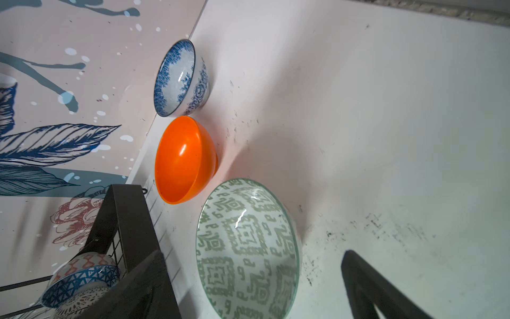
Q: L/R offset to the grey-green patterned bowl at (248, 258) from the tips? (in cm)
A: left by 0.7 cm
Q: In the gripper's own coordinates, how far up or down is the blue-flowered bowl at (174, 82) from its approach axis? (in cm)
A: up by 5.6 cm
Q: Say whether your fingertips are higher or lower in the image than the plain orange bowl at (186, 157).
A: lower
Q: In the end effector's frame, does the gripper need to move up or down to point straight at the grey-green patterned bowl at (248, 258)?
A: down
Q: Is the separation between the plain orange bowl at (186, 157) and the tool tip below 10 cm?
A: nope
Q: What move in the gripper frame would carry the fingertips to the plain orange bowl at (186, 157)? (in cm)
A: left by 10.9 cm, then down by 4.0 cm, then forward by 19.3 cm
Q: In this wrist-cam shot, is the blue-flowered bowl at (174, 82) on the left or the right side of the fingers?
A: left
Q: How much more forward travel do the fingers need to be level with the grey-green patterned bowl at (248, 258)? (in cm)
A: 7.3 cm
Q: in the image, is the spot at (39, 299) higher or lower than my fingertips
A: lower
